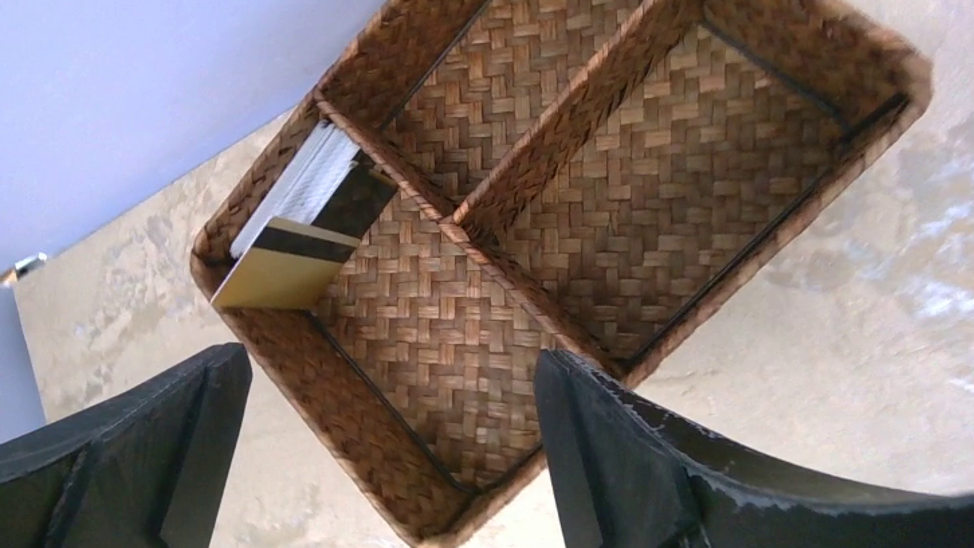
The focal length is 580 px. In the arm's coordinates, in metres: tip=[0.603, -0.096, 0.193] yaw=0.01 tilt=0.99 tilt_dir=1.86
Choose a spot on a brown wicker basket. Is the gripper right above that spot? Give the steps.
Brown wicker basket: at (560, 229)
Where the gripper would land: (530, 336)
Offset right in the image ~ 0.017 m
Offset up in the image ~ 0.056 m
Image right, in the arm's axes = (cos(yaw), sin(yaw)) = (cos(0.01), sin(0.01)) = (1.000, 0.010)
Image up, in the arm's axes = (-sin(yaw), cos(yaw)) = (-0.010, 1.000)
Move = offset right * image right + offset up * image up = 0.017 * (1.000, 0.010) + 0.056 * (-0.010, 1.000) = (0.016, 0.056) m
New position = tip + move = (0.603, -0.096) + (0.016, 0.056) = (0.619, -0.040) m
Length of the move = sqrt(0.016**2 + 0.056**2) = 0.058 m
Lined up (within 0.02 m)? 0.058 >= 0.02, so no
